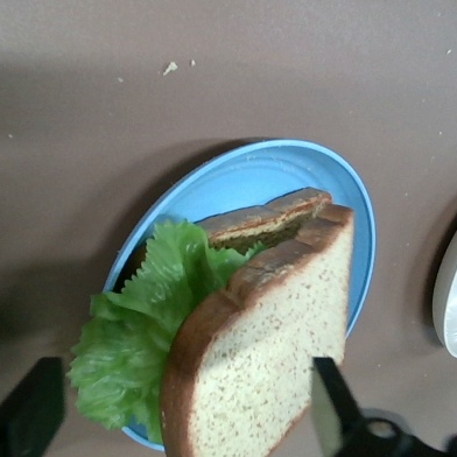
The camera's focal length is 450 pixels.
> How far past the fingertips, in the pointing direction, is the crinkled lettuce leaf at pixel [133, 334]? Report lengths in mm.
Close to 51 millimeters.
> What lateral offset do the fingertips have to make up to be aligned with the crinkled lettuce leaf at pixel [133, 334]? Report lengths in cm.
3.0 centimeters left, approximately.
